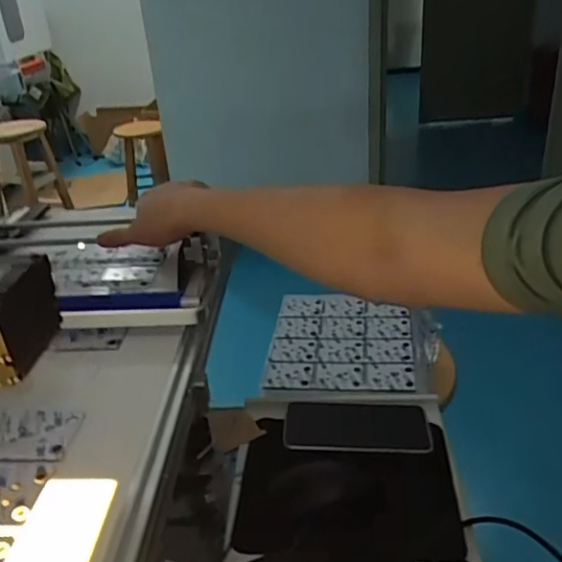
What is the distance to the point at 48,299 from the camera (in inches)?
18.17

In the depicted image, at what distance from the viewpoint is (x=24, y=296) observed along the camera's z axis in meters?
0.454

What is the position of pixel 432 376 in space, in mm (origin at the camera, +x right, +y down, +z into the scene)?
(207, 131, 800)

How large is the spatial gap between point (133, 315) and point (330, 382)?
13.10 inches

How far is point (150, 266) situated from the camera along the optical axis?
2.445ft

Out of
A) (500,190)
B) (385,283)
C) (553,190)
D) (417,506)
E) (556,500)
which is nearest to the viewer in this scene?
(553,190)

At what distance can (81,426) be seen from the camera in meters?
0.486

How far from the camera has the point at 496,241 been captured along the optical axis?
366 mm

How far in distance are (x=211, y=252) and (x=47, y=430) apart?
12.81 inches

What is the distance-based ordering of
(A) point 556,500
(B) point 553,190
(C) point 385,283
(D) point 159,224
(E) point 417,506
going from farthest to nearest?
(A) point 556,500
(D) point 159,224
(E) point 417,506
(C) point 385,283
(B) point 553,190

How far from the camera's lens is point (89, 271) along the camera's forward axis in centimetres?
74.1

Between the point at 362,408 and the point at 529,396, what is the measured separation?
0.888ft

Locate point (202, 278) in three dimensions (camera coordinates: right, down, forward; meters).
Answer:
(-0.096, -0.003, 0.717)

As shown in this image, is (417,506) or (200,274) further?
(200,274)

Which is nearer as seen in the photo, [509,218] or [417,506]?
[509,218]

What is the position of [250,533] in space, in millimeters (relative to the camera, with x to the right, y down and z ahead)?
(-28, 234, 539)

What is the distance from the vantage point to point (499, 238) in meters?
0.365

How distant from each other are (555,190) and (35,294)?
1.240ft

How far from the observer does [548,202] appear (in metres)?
0.342

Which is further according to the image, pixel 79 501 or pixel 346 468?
pixel 346 468

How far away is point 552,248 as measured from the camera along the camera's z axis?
33.3cm

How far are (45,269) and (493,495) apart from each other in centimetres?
67.7

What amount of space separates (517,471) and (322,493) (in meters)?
0.391
